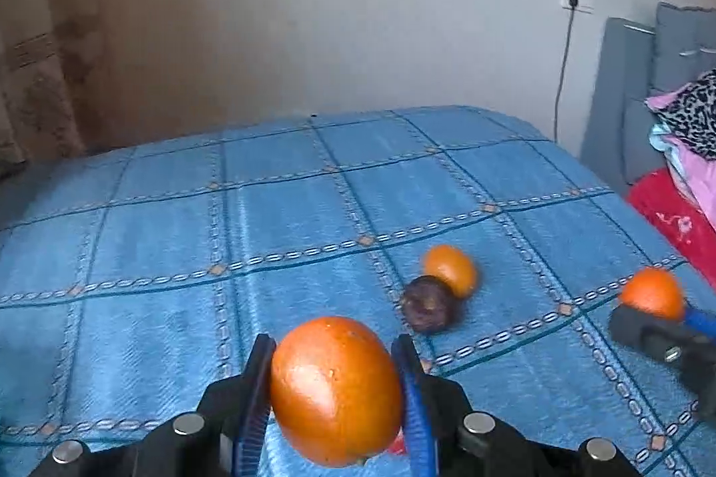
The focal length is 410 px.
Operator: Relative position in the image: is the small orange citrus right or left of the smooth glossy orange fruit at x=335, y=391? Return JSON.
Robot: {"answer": "right"}
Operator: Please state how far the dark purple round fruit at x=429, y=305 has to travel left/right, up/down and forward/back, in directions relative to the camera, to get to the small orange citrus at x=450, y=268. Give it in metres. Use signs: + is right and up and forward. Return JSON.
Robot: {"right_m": 0.020, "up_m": 0.023, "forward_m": 0.019}
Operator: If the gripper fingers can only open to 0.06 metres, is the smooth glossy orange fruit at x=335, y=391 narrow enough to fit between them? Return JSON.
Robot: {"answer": true}
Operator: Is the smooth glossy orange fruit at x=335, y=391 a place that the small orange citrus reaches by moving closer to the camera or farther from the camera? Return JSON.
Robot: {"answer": "closer"}
